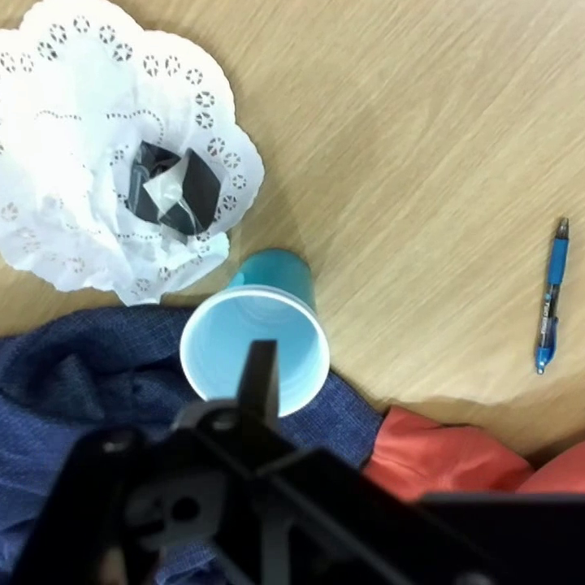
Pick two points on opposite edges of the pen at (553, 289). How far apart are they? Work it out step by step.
Actual size: about 13.3 cm
Edge pixels: (542, 373), (564, 217)
Apparent size = sqrt((564 - 542)^2 + (373 - 217)^2) = 158 px
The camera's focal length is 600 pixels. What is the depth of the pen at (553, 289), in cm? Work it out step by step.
Depth = focal length * actual size / apparent size = 600 * 13.3 / 158 = 50.5 cm
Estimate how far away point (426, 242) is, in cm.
47.3
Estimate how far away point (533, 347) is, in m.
0.51
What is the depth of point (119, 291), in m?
0.46
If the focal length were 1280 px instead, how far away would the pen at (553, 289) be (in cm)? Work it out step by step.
Depth = focal length * actual size / apparent size = 1280 * 13.3 / 158 = 107.7 cm
